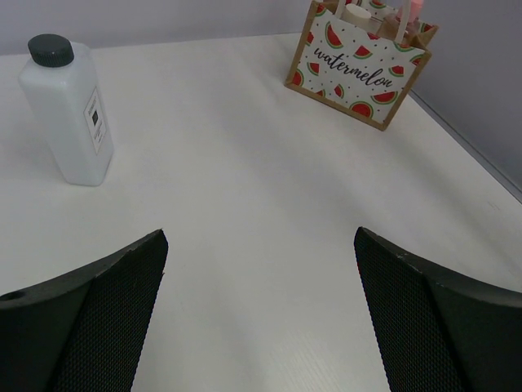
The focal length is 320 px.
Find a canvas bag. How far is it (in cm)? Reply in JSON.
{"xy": [355, 69], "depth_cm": 53.7}
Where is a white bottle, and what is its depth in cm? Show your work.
Pixel: (69, 114)
Edge pixels: (36, 117), (102, 102)
Size in pixels = sqrt((102 - 36)**2 + (117 - 102)**2) = 68 px
Real size ~ 7.0 cm
Distance from the camera = focal length * real size / size in pixels = 320 * 7.0 / 68 = 32.9 cm
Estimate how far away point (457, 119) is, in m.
0.731
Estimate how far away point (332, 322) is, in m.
0.368
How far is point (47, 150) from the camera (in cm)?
41.7
